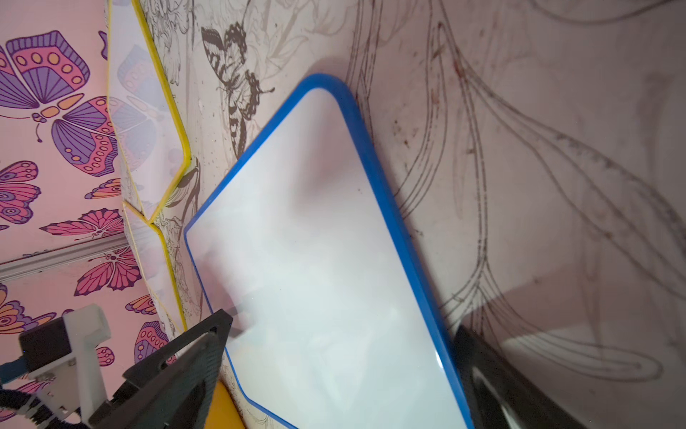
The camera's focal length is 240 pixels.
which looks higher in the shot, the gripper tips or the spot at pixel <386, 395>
The gripper tips
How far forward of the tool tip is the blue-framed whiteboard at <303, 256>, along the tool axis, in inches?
2 in
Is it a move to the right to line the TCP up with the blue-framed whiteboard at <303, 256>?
Nope
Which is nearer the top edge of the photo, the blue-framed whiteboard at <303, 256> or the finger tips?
The blue-framed whiteboard at <303, 256>
